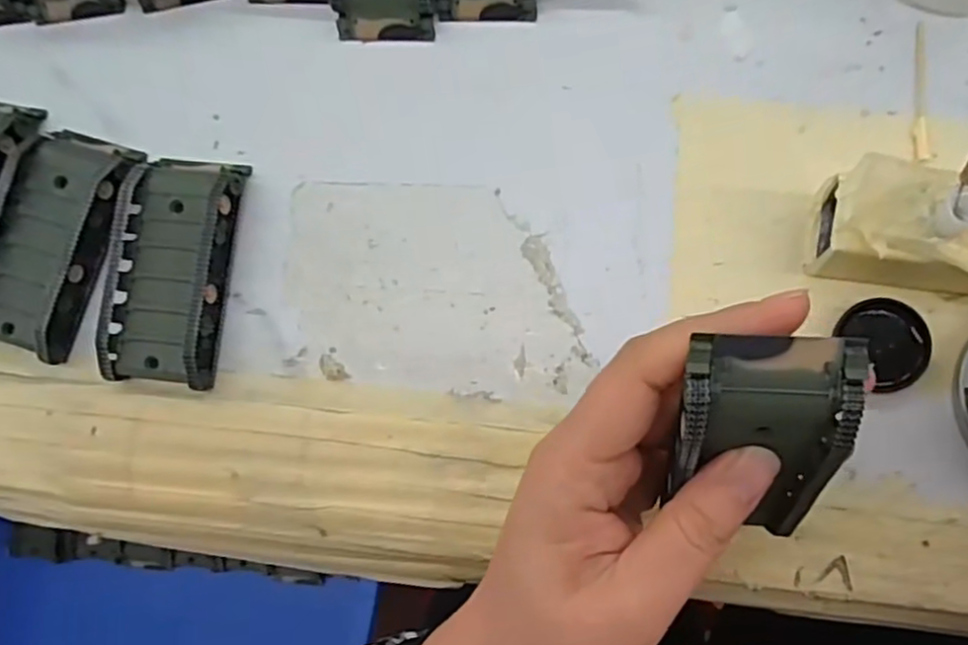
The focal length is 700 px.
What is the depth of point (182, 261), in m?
0.28
